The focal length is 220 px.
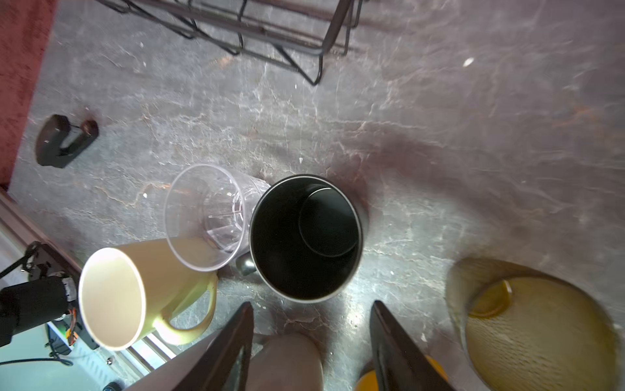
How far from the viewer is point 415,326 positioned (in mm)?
214

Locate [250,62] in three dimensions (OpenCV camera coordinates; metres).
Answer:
(-0.072, -0.150, 0.273)

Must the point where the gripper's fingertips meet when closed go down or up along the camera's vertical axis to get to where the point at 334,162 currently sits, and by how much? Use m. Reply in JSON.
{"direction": "up", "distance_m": 0.081}

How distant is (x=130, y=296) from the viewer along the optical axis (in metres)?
0.226

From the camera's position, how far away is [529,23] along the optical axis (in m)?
0.191

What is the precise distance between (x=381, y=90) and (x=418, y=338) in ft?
0.764

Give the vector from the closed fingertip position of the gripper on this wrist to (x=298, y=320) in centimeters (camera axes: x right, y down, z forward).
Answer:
(-1.3, 8.7, 15.6)

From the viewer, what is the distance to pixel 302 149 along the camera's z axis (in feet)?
0.825

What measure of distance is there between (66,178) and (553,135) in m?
0.658

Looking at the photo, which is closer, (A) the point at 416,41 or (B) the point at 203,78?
(A) the point at 416,41

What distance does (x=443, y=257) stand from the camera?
0.683 feet

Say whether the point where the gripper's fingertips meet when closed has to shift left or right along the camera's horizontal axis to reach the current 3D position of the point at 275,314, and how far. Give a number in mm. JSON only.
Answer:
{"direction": "left", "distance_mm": 40}

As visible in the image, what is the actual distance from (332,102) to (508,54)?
162mm

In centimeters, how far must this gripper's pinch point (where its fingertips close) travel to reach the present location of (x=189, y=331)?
15.5

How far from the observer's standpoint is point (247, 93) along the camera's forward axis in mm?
274

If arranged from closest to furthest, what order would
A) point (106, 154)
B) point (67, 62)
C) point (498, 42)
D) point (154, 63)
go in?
point (498, 42), point (154, 63), point (106, 154), point (67, 62)

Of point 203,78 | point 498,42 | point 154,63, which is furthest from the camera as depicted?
point 154,63

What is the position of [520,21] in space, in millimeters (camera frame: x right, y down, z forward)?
(188, -140, 193)

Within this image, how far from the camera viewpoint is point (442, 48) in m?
0.211

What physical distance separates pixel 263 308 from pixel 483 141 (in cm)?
28.4

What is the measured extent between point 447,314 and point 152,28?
1.659 feet

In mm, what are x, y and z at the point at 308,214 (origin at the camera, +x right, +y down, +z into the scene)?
(-1, 23, 241)

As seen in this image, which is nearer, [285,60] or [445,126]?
[445,126]

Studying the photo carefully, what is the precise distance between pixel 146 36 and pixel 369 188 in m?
0.384

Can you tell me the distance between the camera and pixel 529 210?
18.9 centimetres

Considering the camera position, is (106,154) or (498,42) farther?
(106,154)

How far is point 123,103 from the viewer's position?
34.0 centimetres
